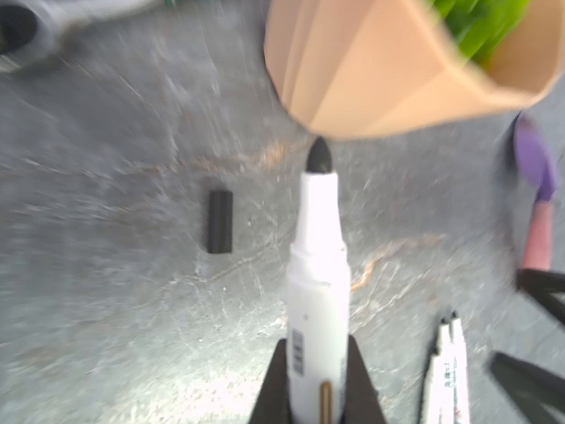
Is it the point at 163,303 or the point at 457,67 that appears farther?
the point at 163,303

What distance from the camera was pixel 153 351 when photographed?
0.163 m

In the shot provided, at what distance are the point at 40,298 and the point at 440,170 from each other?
11.76 inches

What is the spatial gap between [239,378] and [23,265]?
124 millimetres

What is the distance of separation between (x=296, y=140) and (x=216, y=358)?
13.9 centimetres

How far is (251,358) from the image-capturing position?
184 mm

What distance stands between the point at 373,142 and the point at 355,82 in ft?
0.384

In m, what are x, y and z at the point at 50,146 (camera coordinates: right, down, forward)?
(-0.112, -0.030, 0.147)

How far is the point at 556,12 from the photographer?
0.123 meters

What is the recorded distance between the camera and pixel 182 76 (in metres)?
0.169

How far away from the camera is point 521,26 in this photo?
13.3 centimetres

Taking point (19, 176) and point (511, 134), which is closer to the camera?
point (19, 176)

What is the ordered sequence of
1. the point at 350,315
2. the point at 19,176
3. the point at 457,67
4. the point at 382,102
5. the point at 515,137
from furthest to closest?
1. the point at 515,137
2. the point at 350,315
3. the point at 19,176
4. the point at 382,102
5. the point at 457,67

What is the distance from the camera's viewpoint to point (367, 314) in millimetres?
220

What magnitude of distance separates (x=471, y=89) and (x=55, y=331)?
204 millimetres

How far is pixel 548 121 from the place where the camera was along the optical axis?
1.155 feet

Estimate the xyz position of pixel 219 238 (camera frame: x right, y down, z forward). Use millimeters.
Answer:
(-37, 14, 174)

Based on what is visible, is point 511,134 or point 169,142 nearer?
point 169,142

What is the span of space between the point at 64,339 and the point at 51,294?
0.021m

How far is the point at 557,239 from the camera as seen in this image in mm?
350

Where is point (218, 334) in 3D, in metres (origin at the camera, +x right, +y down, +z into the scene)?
(-0.037, 0.068, 0.176)

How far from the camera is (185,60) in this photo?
0.170 metres

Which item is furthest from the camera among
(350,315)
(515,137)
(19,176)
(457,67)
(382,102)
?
(515,137)
